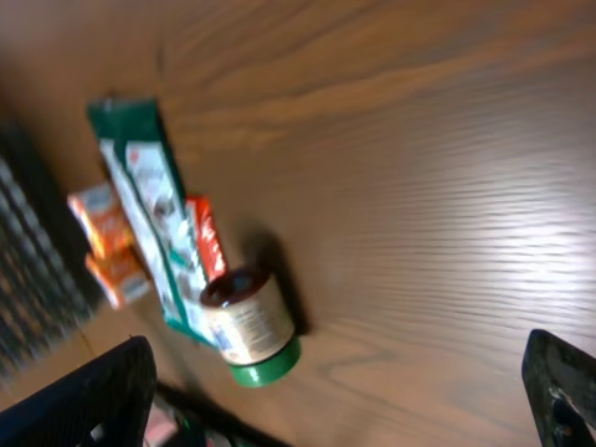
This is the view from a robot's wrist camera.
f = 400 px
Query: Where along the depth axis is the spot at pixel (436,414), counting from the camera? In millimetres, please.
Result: 304 mm
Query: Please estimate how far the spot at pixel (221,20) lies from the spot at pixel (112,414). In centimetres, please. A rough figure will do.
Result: 26 cm
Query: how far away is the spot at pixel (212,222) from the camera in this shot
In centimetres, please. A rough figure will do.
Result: 39 cm
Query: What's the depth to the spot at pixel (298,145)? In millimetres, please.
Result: 272 mm
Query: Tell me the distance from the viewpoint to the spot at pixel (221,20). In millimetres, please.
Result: 266 mm
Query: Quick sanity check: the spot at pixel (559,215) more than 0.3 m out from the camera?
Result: Nope
